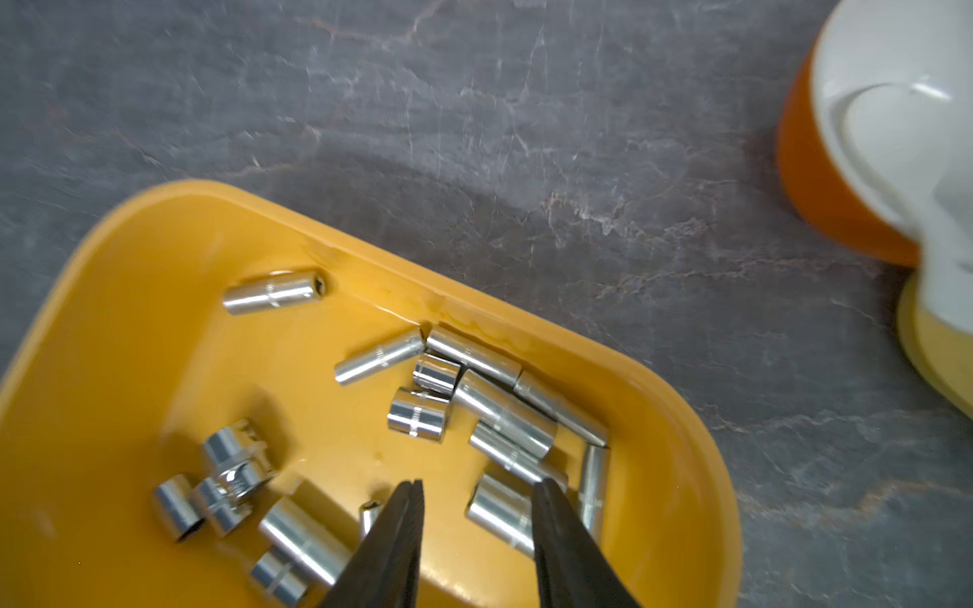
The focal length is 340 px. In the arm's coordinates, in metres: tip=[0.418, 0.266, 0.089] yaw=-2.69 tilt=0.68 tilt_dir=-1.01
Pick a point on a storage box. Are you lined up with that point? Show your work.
Storage box: pixel (105, 315)
Where the gripper would land, going straight down: (490, 453)
Gap right in the image ≈ -0.156 m
Gap up in the image ≈ 0.054 m
Image right, in the arm's axes = (cos(yaw), sin(yaw)) = (cos(-2.69), sin(-2.69)) = (-0.900, -0.436)
Image up, in the arm's axes = (-sin(yaw), cos(yaw)) = (0.436, -0.900)
Move = gap right × image right + gap up × image up = -0.156 × (-0.900, -0.436) + 0.054 × (0.436, -0.900) = (0.164, 0.019) m
New position = tip + move = (0.418, 0.266) + (0.164, 0.019) = (0.582, 0.285) m
Length of the move = √(0.164² + 0.019²) = 0.165 m
Lined up (within 0.02 m)? 0.165 ≥ 0.02, so no
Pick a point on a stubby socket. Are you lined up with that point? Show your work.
Stubby socket: pixel (500, 513)
Where the gripper would land, going straight down: (490, 453)
Gap right in the image ≈ 0.004 m
Gap up in the image ≈ -0.021 m
Image right, in the arm's axes = (cos(yaw), sin(yaw)) = (cos(-2.69), sin(-2.69)) = (-0.900, -0.436)
Image up, in the arm's axes = (-sin(yaw), cos(yaw)) = (0.436, -0.900)
Move = gap right × image right + gap up × image up = 0.004 × (-0.900, -0.436) + (-0.021) × (0.436, -0.900) = (-0.013, 0.017) m
New position = tip + move = (0.418, 0.266) + (-0.013, 0.017) = (0.405, 0.283) m
Length of the move = √((-0.013)² + 0.017²) = 0.021 m
Lined up (within 0.02 m)? 0.021 ≥ 0.02, so no
